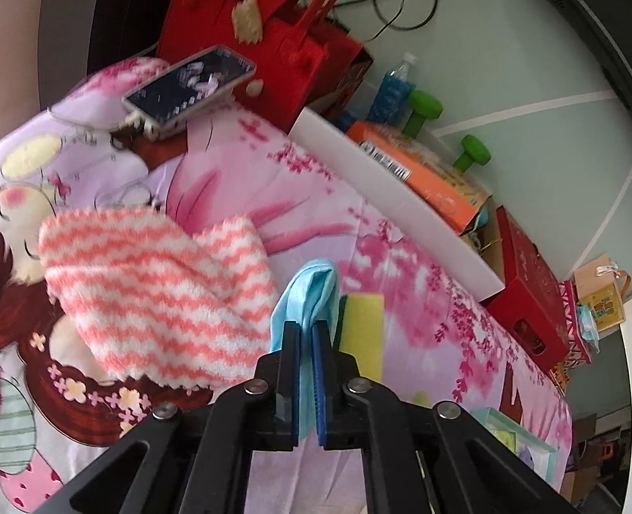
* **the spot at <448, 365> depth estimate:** 30.4cm
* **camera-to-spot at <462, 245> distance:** 38.5cm
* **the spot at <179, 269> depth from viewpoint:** 18.4cm
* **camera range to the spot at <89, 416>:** 12.5cm
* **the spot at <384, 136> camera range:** 43.5cm
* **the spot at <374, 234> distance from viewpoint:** 34.5cm
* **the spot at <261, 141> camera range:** 33.0cm
